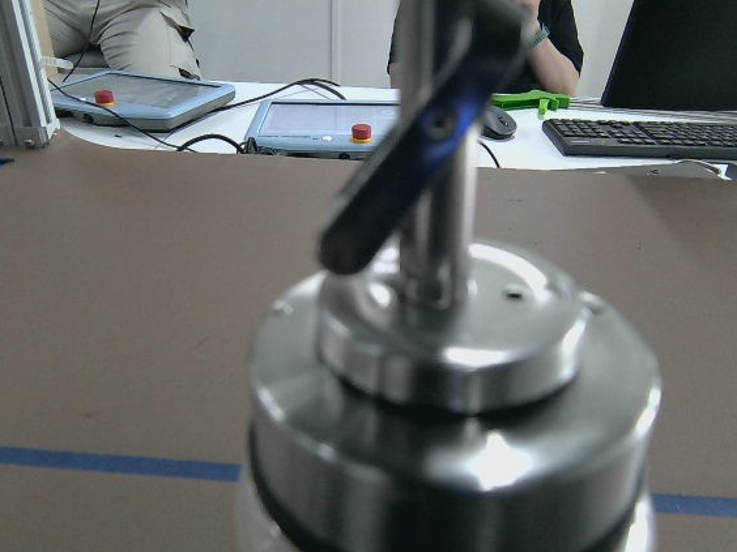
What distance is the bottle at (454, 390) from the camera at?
The distance from the camera to the bottle at (454, 390) is 12.2 cm.
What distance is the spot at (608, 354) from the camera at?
The distance from the camera to the spot at (608, 354) is 14.9 cm.
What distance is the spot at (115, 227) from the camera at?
The distance from the camera to the spot at (115, 227) is 47.7 cm.
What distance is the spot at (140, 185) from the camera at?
The distance from the camera to the spot at (140, 185) is 54.9 cm.
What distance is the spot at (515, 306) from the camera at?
The distance from the camera to the spot at (515, 306) is 13.8 cm.
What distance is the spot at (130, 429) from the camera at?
The distance from the camera to the spot at (130, 429) is 29.8 cm.
